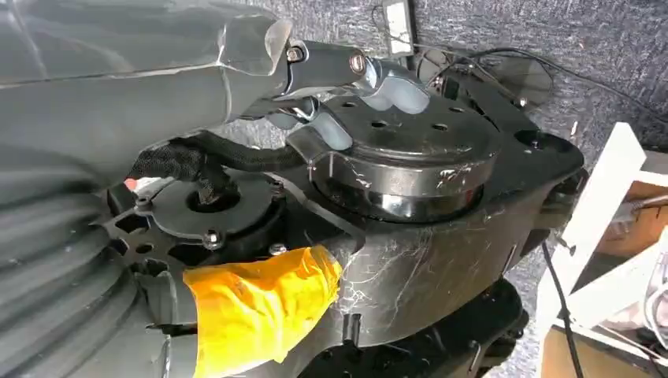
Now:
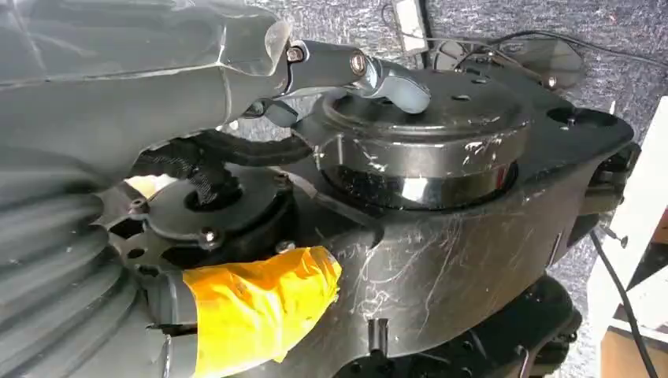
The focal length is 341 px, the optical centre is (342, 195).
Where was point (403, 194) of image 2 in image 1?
[383, 208]
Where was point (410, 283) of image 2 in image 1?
[384, 284]
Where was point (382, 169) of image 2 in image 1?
[367, 185]
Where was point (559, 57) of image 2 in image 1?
[532, 75]
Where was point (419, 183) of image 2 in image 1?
[398, 199]
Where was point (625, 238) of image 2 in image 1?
[574, 247]
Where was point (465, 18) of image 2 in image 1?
[450, 28]
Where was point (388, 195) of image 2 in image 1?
[370, 207]
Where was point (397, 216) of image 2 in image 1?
[377, 226]
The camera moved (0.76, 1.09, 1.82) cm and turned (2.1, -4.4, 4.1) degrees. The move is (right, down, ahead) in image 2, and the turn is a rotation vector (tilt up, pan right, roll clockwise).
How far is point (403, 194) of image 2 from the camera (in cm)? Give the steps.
Match in image 1: (383, 208)
Lens distortion: small
With the camera's turn undone = (383, 208) rotated by (-2.1, 4.4, -4.1) degrees = (411, 217)
Disparity in y = 217 - 194 = 23 px
Pixels from centre = 217 - 195 = 22 px
Depth = (focal length * move down - pixels from centre * move ahead) / disparity = (341 * 1.09 - 22 * 1.82) / 23 = (371.69 - 40.04) / 23 = 331.65 / 23 = 14.4 cm
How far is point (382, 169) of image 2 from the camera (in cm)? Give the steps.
Match in image 1: (367, 185)
Lens distortion: small
With the camera's turn undone = (367, 185) rotated by (-2.1, 4.4, -4.1) degrees = (393, 195)
Disparity in y = 195 - 169 = 26 px
Pixels from centre = 195 - 195 = 0 px
Depth = (focal length * move down - pixels from centre * move ahead) / disparity = (341 * 1.09 - 0 * 1.82) / 26 = (371.69 - 0) / 26 = 371.69 / 26 = 14.3 cm
